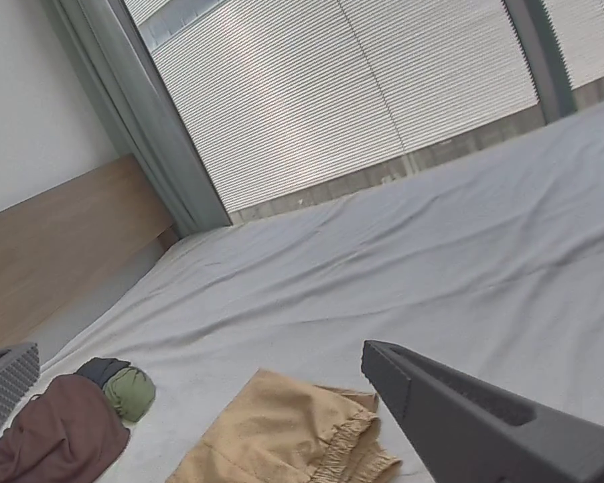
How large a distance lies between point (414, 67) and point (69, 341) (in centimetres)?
148.5

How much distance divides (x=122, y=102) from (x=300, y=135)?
2.579 ft

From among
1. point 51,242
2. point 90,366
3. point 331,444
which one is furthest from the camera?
point 51,242

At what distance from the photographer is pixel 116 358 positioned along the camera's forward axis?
72.0cm

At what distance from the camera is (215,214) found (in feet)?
4.98

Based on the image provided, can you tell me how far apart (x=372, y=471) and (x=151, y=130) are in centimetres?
138.8

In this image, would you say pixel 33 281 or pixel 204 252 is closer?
pixel 33 281

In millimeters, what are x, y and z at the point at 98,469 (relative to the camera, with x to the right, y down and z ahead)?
(-307, 405, 479)

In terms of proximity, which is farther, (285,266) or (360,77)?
(360,77)

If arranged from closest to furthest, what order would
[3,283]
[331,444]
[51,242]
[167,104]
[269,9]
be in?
[331,444] → [3,283] → [51,242] → [269,9] → [167,104]

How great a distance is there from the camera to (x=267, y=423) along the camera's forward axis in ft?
1.52

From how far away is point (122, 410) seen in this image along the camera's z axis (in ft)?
1.95

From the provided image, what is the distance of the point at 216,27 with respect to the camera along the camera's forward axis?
1.22 metres

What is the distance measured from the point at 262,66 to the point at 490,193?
0.93m

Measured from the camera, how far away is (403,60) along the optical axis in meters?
1.15

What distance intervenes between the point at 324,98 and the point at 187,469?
1221 millimetres

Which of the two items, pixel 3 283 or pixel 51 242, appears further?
pixel 51 242

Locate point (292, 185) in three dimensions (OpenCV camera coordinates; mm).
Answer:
(-34, -232, 1455)

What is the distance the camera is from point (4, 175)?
90.7 centimetres

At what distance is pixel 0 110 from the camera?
2.962 ft

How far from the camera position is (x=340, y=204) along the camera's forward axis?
3.997 ft

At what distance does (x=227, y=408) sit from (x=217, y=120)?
1206 mm

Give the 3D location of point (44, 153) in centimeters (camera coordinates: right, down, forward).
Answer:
(-99.5, -32.0, 107.5)
